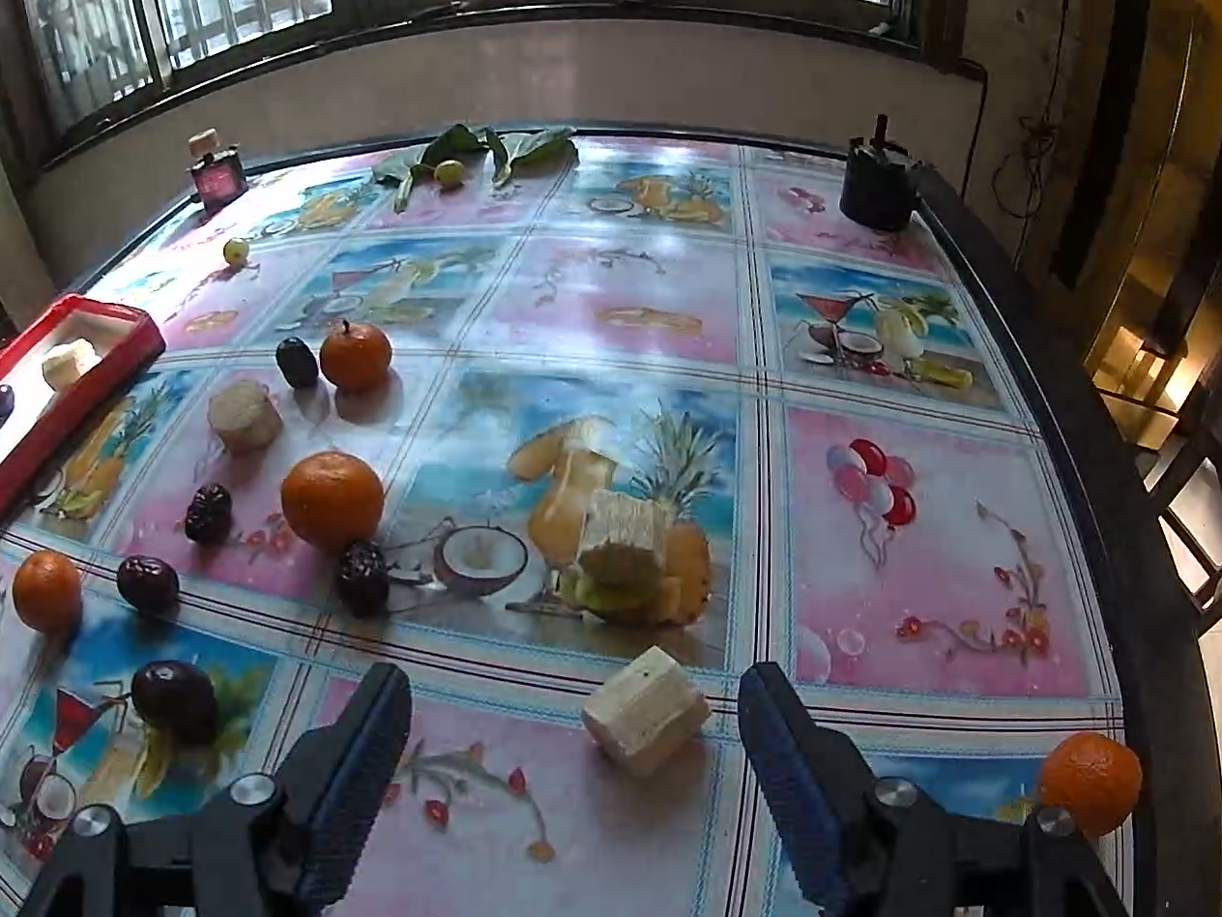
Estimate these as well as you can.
At a 6 cm opening, is the pale fruit chunk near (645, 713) narrow enough for the gripper fingers? (Y/N)
Y
The pale fruit chunk: which way does the orange near (334, 494) have to move to get there, right or left?
right
Would getting the small dark bottle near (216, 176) to the pale fruit chunk involve moving it closer to the camera or farther from the camera?
closer
